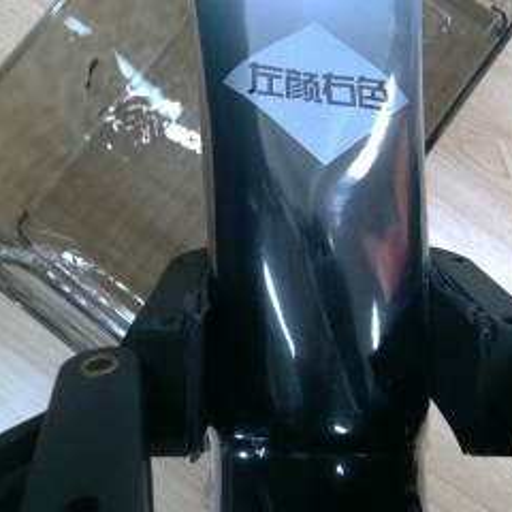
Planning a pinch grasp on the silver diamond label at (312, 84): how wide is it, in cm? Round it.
Probably around 2 cm.
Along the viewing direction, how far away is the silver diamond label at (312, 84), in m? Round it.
Approximately 0.08 m.
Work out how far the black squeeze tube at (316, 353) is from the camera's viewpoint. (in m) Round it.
Estimated at 0.07 m.
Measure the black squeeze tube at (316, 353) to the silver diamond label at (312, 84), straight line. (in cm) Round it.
approx 4 cm
